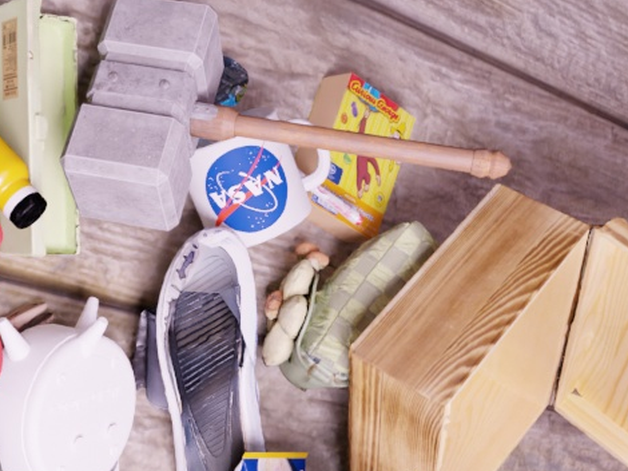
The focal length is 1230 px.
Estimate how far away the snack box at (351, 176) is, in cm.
112.9
